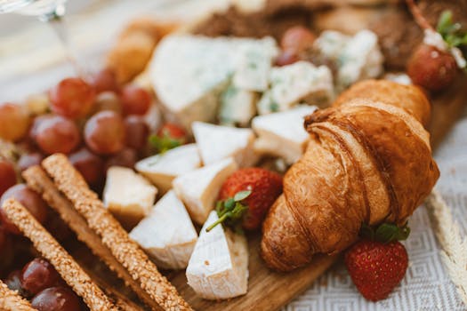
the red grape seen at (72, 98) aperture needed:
2.4 centimetres
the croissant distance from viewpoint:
30.3 centimetres
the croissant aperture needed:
6.3 centimetres
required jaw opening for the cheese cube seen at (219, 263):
2.8 centimetres
